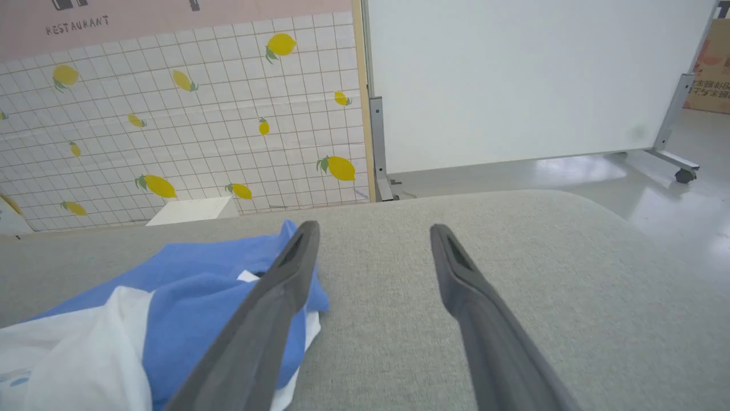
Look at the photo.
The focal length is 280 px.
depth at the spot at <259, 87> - 76cm
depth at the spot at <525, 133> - 106cm
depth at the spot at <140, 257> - 34cm
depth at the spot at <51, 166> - 85cm
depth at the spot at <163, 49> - 70cm
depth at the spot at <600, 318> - 23cm
